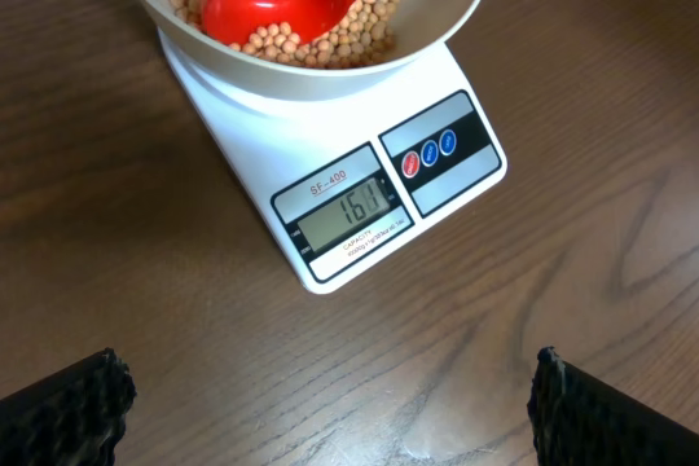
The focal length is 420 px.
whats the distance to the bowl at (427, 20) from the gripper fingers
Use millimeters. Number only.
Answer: 166
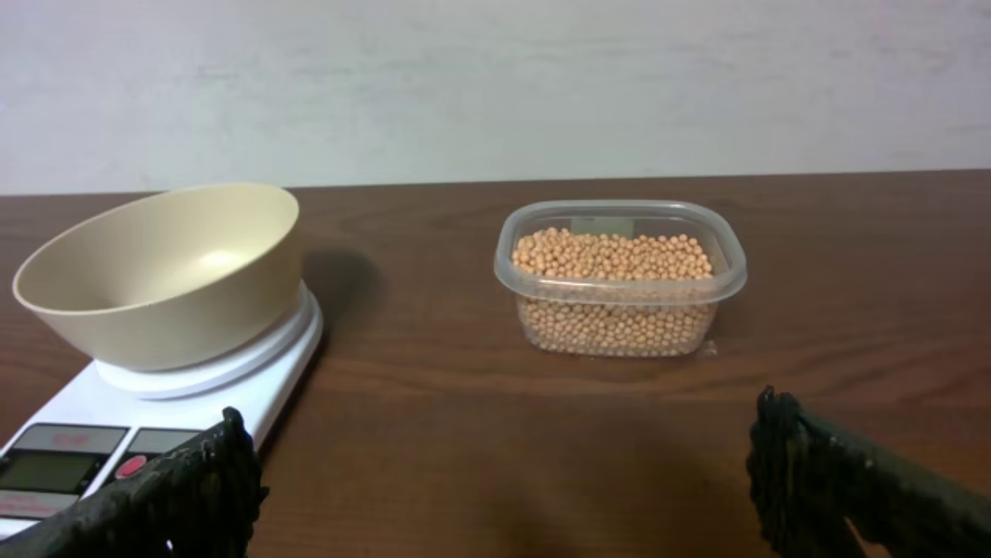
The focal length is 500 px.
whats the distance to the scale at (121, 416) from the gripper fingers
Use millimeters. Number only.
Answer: 316
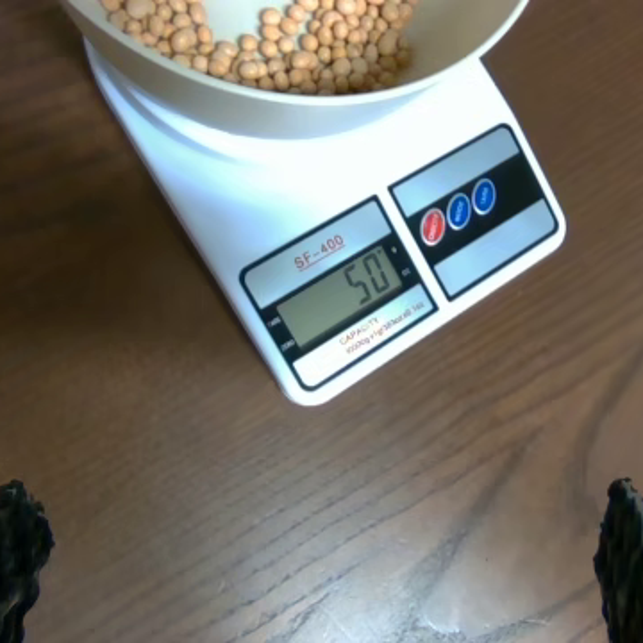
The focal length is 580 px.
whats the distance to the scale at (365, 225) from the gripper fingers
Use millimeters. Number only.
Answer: 162
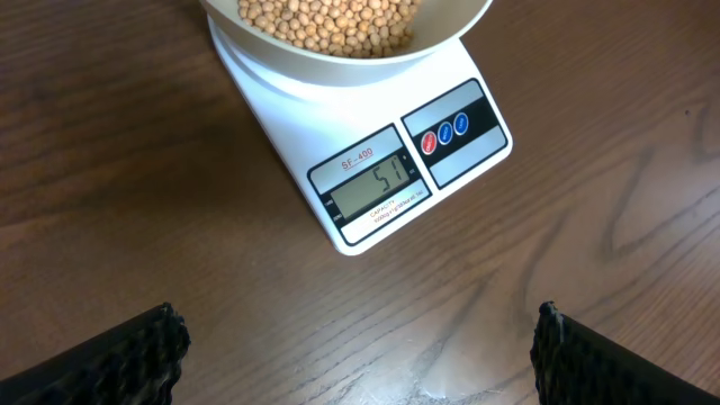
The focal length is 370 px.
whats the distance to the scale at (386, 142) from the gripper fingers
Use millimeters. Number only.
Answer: 162
